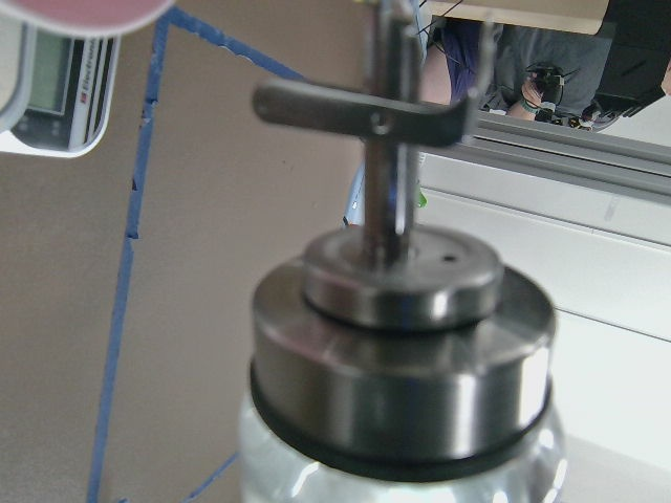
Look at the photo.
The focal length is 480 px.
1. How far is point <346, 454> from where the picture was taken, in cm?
Approximately 15.1 cm.
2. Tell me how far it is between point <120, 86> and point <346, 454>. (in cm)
Straight line: 21.4 cm.
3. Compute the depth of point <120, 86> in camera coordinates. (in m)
The camera is 0.252 m from point <120, 86>.
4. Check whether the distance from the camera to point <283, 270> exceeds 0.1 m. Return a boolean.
true
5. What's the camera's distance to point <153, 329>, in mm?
Approximately 335 mm.
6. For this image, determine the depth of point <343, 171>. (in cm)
61.7 cm from the camera.
